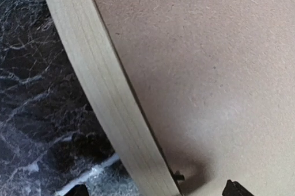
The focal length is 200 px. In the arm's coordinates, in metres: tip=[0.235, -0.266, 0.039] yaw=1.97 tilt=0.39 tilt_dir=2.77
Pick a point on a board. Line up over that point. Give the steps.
Board: at (221, 50)
Where the gripper would land: (156, 194)
Error right in the picture ≈ 0.037 m
Error up in the picture ≈ 0.072 m
Picture right, in the arm's axes = (cos(yaw), sin(yaw)) = (cos(1.97), sin(1.97)) = (-0.389, 0.921)
Picture up, in the arm's axes = (-sin(yaw), cos(yaw)) = (-0.921, -0.389)
Move = error right × picture right + error up × picture up = 0.037 × (-0.389, 0.921) + 0.072 × (-0.921, -0.389) = (-0.081, 0.006) m
Goal = tip + move = (0.235, -0.266) + (-0.081, 0.006) = (0.154, -0.260) m
Length of the move = √((-0.081)² + 0.006²) = 0.081 m
Lined up before moving (within 0.02 m)? 0.081 ≥ 0.02, so no
